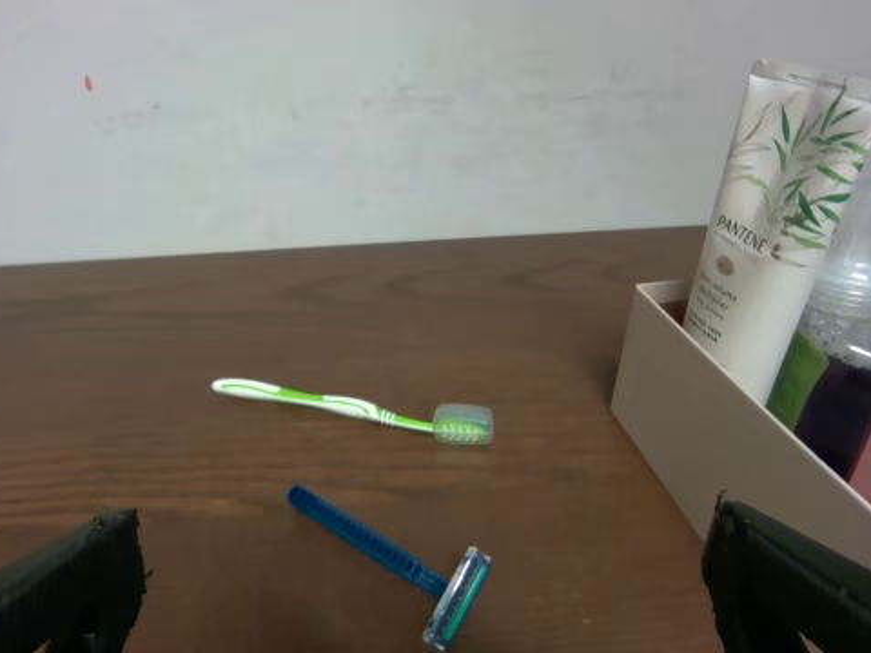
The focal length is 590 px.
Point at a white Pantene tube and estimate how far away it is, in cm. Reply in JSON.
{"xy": [813, 111], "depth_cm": 23.4}
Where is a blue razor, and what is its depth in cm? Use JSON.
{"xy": [454, 592], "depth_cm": 25.8}
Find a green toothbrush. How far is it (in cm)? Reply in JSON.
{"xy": [463, 423], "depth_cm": 35.5}
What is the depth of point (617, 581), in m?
0.276
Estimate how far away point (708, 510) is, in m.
0.286
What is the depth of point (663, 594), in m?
0.271
